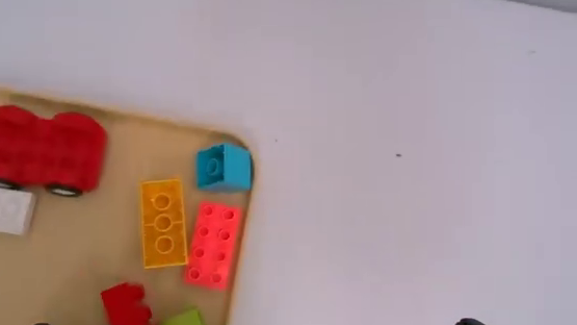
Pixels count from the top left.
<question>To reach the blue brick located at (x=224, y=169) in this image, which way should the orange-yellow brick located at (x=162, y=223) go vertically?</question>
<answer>up</answer>
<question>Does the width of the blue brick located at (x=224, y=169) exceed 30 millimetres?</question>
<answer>yes</answer>
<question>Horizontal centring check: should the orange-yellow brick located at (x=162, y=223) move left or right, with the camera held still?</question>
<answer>right</answer>
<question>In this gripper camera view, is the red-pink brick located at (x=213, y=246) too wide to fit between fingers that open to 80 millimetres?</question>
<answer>no</answer>
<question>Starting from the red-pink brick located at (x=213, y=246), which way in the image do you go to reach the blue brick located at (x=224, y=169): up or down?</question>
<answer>up</answer>
